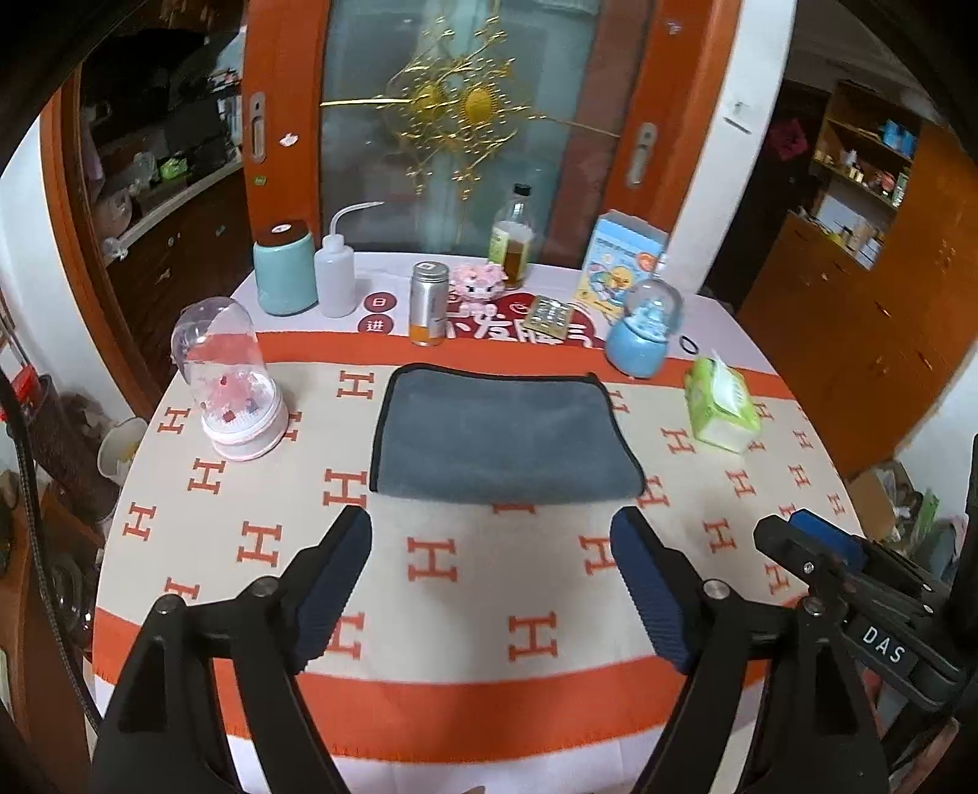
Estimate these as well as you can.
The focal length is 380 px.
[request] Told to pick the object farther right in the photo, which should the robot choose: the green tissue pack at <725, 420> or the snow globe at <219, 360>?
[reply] The green tissue pack
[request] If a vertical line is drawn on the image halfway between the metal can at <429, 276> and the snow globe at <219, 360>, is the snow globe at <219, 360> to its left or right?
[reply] Left
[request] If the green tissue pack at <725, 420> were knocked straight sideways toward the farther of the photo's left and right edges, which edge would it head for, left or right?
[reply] Left
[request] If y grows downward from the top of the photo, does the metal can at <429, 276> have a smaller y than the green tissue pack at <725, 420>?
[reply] Yes
